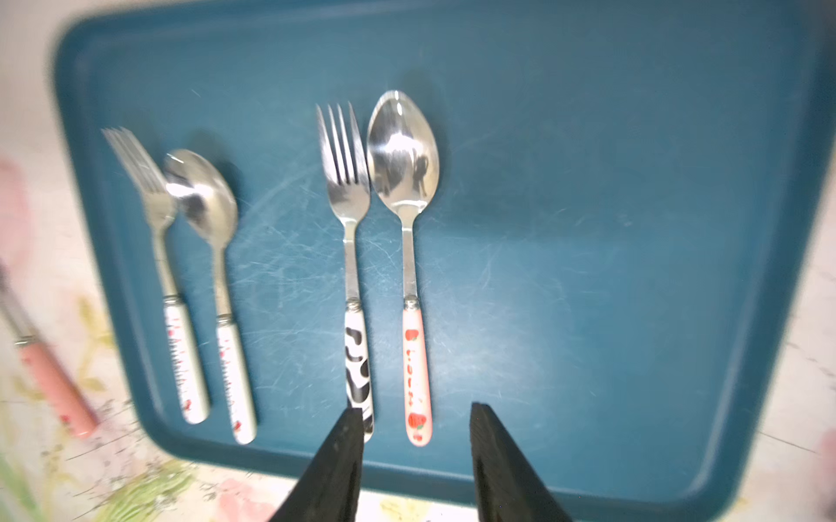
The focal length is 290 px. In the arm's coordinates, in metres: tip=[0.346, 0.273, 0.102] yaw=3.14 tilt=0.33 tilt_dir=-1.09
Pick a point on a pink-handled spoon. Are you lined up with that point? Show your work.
Pink-handled spoon: at (413, 362)
Going straight down, the gripper lands at: (437, 324)
Offset right in the image: about -0.013 m
Offset up in the image: about -0.020 m
Image right, in the arm's axes = (cos(yaw), sin(yaw)) = (cos(3.14), sin(3.14)) = (-1.000, 0.002)
Image up, in the arm's axes = (-sin(yaw), cos(yaw)) = (-0.002, -1.000)
Move = offset right * image right + offset up * image up = -0.013 * (-1.000, 0.002) + (-0.020) * (-0.002, -1.000) = (0.013, 0.020) m
Goal = tip + move = (0.346, 0.273) + (0.013, 0.020) = (0.359, 0.293) m
Length of the move = sqrt(0.013^2 + 0.020^2) = 0.024 m
Lined up (within 0.02 m)? 0.024 >= 0.02, so no
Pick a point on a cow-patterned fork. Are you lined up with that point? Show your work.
Cow-patterned fork: at (357, 362)
Going straight down, the gripper lands at: (437, 324)
Offset right in the image: about -0.047 m
Offset up in the image: about -0.022 m
Image right, in the arm's axes = (cos(yaw), sin(yaw)) = (cos(3.14), sin(3.14)) = (-1.000, 0.002)
Image up, in the arm's axes = (-sin(yaw), cos(yaw)) = (-0.002, -1.000)
Move = offset right * image right + offset up * image up = -0.047 * (-1.000, 0.002) + (-0.022) * (-0.002, -1.000) = (0.047, 0.022) m
Goal = tip + move = (0.346, 0.273) + (0.047, 0.022) = (0.393, 0.295) m
Length of the move = sqrt(0.047^2 + 0.022^2) = 0.052 m
Lined up (within 0.02 m)? 0.052 >= 0.02, so no
